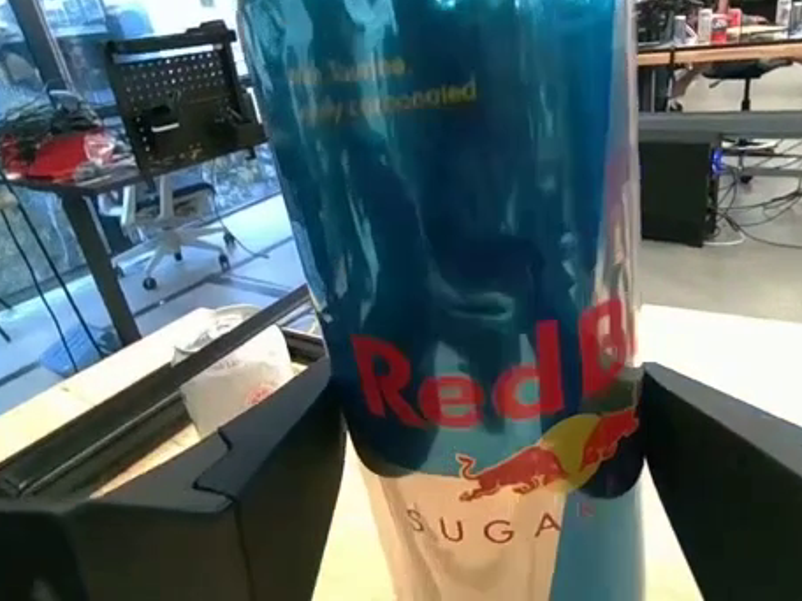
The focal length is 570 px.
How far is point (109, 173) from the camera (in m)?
1.932
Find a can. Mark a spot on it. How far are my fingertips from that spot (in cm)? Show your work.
Where the fingertips would meet: at (507, 381), depth ~ 10.9 cm
Can: at (459, 232), depth ~ 7.1 cm
Forward = object depth - fingertip depth = 7.1 - 10.9 = -3.8 cm
Right of the fingertips ~ -1.0 cm
Down from the fingertips ~ -2.5 cm
Total distance = sqrt(forward**2 + right**2 + down**2) = sqrt((-3.8)**2 + (-1.0)**2 + (-2.5)**2) = 4.7 cm
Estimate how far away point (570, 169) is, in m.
0.072
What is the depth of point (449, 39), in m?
0.063
